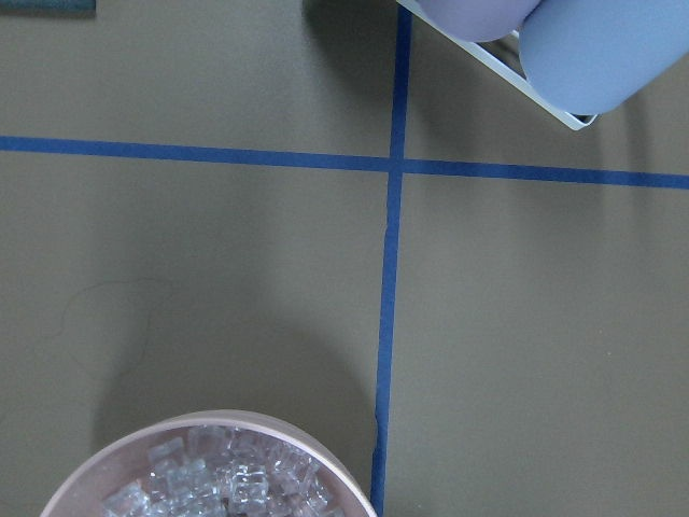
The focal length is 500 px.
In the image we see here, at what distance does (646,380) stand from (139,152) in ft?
1.321

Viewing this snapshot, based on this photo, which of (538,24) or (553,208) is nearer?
(538,24)

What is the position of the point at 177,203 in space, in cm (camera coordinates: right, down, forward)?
(-11.9, -3.8, 35.2)

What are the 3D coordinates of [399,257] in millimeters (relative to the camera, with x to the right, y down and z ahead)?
(39, 1, 358)

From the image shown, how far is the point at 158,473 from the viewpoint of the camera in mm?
319

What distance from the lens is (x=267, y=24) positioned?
350 mm

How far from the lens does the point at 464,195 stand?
35.8cm

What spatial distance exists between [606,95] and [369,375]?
23.2cm

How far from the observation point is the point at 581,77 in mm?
269

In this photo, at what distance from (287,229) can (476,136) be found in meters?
0.151

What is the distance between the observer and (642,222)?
363 millimetres

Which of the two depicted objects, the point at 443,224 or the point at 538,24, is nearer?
the point at 538,24

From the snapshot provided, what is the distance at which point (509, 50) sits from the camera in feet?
1.145

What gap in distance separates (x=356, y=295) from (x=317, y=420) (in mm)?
95

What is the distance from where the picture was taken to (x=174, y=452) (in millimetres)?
321

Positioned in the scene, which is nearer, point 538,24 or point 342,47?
point 538,24

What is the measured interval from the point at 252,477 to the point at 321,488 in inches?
1.79

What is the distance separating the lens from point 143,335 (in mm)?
353

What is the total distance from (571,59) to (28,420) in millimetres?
420

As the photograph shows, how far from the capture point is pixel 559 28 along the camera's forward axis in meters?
0.262

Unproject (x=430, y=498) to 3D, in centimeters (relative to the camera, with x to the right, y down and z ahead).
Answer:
(6.2, 17.6, 36.4)
